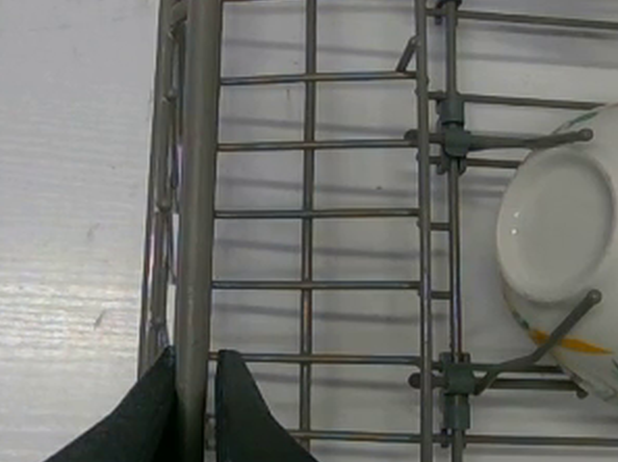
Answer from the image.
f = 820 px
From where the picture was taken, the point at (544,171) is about 30 centimetres away.
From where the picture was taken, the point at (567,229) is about 28 centimetres away.
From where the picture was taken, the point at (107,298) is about 35 centimetres away.
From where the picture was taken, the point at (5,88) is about 37 centimetres away.
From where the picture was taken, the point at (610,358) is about 28 centimetres away.
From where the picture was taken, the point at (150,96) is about 38 centimetres away.
